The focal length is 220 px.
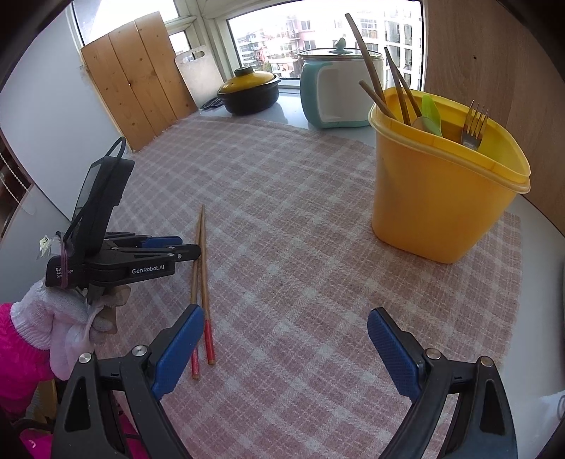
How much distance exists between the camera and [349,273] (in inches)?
8.38

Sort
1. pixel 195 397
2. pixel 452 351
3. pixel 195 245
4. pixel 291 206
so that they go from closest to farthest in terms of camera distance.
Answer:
pixel 452 351, pixel 195 397, pixel 195 245, pixel 291 206

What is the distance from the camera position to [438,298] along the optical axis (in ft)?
0.58

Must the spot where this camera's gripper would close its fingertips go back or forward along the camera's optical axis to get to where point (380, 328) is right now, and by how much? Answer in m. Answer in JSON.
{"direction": "back", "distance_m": 0.036}

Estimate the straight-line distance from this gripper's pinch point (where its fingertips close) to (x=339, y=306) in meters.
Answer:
0.09

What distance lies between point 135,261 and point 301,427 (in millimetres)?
199

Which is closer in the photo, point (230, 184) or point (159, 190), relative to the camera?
point (230, 184)

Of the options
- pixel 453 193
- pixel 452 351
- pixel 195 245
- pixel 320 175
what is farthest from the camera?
pixel 320 175

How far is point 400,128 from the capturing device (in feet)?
0.36

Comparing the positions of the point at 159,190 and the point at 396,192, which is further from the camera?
the point at 159,190

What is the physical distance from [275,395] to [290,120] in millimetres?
485

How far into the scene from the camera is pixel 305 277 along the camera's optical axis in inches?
8.64

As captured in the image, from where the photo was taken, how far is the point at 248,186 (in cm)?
31.2

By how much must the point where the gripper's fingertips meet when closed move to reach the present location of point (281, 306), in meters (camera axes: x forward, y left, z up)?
(0.079, 0.004, -0.023)

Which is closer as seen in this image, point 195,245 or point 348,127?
point 195,245

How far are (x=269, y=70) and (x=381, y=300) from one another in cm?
77.6

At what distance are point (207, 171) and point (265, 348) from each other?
315 mm

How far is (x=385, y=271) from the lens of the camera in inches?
8.11

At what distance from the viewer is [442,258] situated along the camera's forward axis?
0.19m

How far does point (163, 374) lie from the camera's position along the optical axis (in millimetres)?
62

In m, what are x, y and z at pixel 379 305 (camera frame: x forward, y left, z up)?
(0.188, -0.091, -0.058)

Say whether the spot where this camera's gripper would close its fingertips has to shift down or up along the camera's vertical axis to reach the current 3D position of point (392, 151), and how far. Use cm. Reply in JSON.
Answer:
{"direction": "up", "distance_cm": 10.2}

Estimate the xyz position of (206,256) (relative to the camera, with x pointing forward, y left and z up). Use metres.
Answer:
(0.256, 0.097, -0.013)

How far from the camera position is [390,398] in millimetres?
138

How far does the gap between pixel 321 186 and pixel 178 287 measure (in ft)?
0.75

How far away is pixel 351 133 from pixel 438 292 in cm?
31.2

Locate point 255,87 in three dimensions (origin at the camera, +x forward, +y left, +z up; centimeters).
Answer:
(40.9, 6.8, 37.0)
